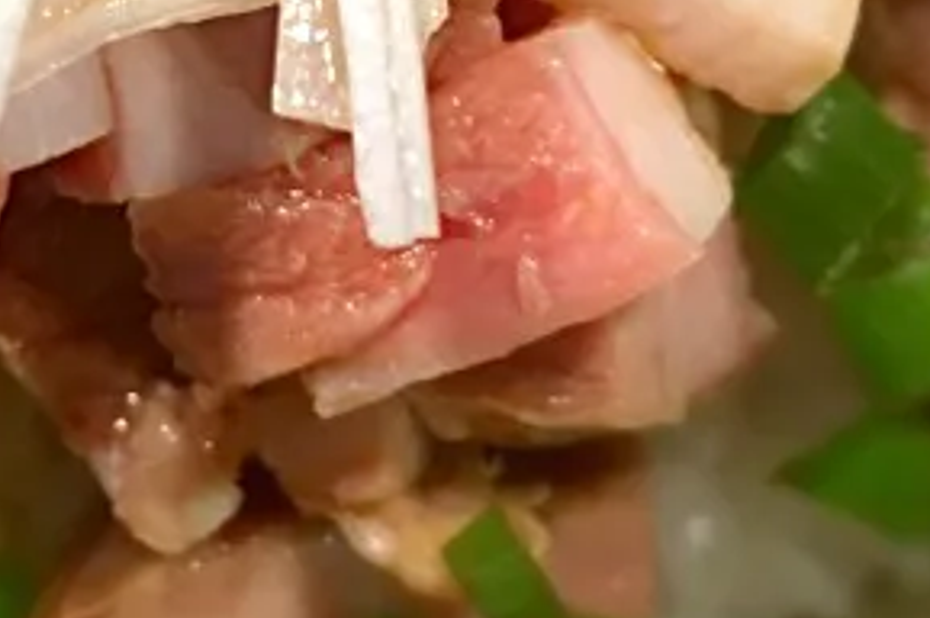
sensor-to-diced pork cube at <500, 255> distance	20 centimeters.
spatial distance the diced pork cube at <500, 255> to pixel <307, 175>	1 centimeter.
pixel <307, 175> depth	21 centimeters.
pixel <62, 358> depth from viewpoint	21 centimeters.
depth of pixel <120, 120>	20 centimeters.
